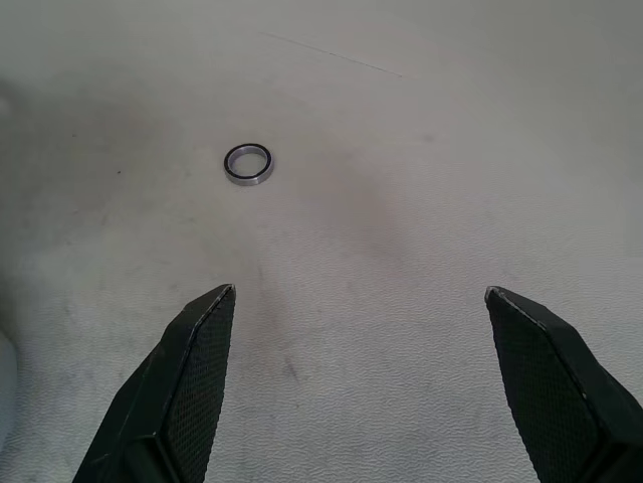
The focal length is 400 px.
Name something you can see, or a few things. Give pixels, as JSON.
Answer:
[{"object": "small washer ring", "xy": [249, 164]}]

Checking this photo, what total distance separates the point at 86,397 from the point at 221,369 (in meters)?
0.06

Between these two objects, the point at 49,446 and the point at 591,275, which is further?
the point at 591,275

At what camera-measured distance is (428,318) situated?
0.14 metres

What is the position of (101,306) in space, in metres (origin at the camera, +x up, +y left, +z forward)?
(-0.023, 0.075, 0.137)

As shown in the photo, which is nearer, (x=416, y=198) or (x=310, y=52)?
(x=416, y=198)

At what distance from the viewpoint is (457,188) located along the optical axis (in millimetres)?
168

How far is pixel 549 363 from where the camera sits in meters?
0.07

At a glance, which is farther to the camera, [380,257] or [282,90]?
[282,90]

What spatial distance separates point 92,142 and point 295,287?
117 mm

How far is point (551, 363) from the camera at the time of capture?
0.07 m

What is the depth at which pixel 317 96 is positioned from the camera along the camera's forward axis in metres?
0.20

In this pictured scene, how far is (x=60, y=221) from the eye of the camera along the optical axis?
0.514 ft

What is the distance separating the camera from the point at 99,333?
0.13 m

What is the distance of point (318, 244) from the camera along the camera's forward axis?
0.15 metres

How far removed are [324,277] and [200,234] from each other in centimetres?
5.1

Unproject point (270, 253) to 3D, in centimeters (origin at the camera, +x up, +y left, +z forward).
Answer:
(-0.5, 1.7, 15.1)

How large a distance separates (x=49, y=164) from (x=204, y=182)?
7.0 centimetres
